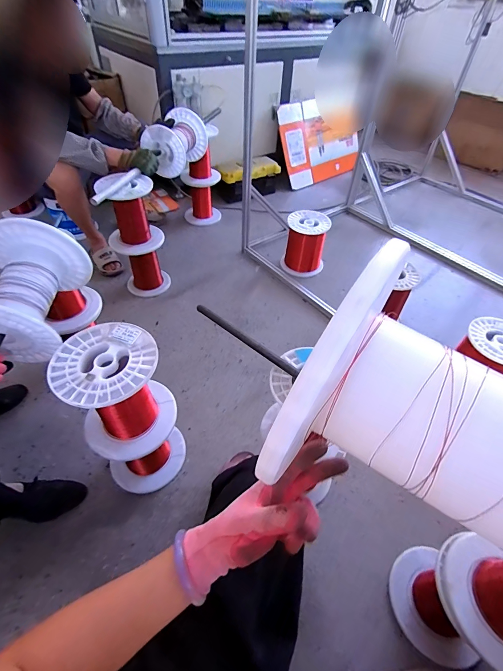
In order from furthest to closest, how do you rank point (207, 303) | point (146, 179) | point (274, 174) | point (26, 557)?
point (274, 174)
point (207, 303)
point (146, 179)
point (26, 557)

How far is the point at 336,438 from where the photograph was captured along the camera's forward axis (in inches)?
9.60

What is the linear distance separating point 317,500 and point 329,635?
27.2cm

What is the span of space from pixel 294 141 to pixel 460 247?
3.842ft

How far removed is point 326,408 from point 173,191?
6.681ft

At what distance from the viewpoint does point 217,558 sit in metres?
0.322

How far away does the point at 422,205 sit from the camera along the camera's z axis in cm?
199.4

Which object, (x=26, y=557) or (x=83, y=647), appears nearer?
(x=83, y=647)

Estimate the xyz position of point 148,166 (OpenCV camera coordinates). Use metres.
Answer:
(-0.378, -0.619, 1.188)

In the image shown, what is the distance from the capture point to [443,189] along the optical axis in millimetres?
2213

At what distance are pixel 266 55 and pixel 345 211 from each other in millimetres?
916

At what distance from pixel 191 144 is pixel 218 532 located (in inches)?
61.42

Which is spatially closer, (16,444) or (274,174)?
(16,444)

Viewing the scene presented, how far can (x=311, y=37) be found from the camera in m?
1.935

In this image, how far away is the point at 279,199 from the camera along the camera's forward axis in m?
2.108

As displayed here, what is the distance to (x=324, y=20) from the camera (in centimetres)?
193.7

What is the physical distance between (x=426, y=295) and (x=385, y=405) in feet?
4.665

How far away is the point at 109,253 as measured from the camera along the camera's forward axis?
4.954 ft

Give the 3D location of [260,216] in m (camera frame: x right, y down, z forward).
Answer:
(0.046, -0.615, 1.671)

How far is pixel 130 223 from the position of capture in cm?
122.5

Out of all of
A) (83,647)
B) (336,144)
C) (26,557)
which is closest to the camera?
(83,647)

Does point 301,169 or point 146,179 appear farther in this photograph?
point 301,169

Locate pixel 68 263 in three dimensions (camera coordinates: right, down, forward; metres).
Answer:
(-0.437, -0.172, 0.770)
